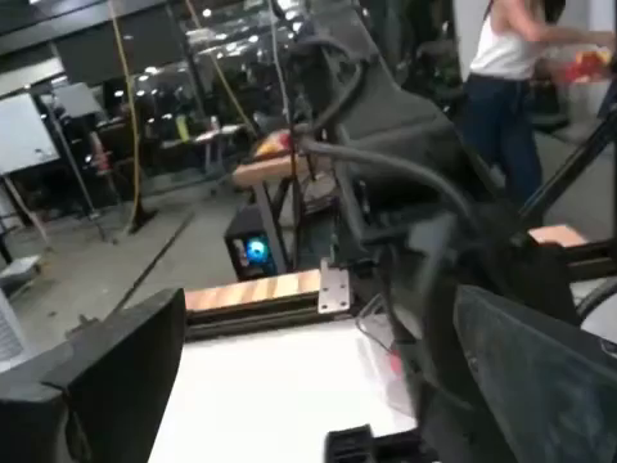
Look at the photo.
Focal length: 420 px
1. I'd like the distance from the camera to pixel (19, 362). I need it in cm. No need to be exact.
roughly 187 centimeters
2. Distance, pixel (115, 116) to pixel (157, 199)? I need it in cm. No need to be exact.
roughly 121 centimeters
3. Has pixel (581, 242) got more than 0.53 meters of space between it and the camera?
yes
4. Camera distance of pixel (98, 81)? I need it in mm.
roughly 4453 millimeters
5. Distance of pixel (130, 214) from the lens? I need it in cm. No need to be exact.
roughly 506 centimeters
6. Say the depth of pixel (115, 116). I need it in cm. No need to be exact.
roughly 455 centimeters
